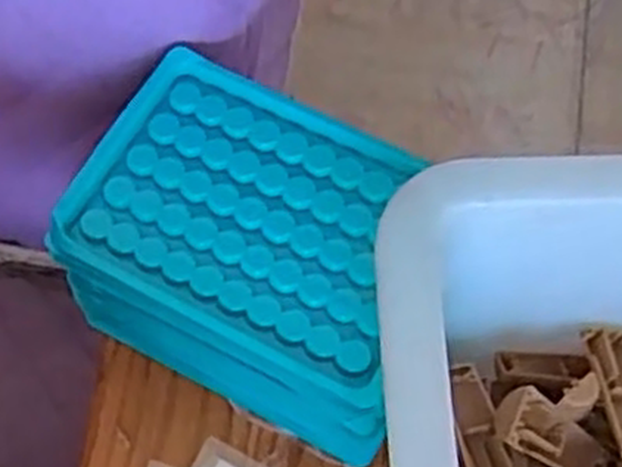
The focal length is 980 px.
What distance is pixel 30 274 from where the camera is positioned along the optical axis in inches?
21.05

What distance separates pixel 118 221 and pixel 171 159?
0.102 feet

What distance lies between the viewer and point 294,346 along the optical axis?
332 mm

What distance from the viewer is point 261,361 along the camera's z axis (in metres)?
0.340

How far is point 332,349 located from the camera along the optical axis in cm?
33.2

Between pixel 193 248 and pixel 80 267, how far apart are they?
0.042 meters

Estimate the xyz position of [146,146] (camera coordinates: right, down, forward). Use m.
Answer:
(-0.061, -0.032, 0.362)

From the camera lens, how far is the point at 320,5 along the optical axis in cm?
114.1

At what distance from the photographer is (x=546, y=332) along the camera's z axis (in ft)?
1.224

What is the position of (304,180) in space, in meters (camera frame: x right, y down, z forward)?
(-0.003, -0.019, 0.360)

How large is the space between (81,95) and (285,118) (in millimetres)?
92

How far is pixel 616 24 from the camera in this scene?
1149mm

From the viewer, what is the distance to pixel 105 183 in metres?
0.354

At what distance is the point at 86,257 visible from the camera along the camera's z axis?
346mm

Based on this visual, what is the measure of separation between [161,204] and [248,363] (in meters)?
0.066

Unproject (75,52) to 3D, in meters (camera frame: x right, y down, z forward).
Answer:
(-0.094, -0.072, 0.387)

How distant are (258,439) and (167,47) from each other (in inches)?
6.28

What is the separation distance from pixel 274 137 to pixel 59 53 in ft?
0.313
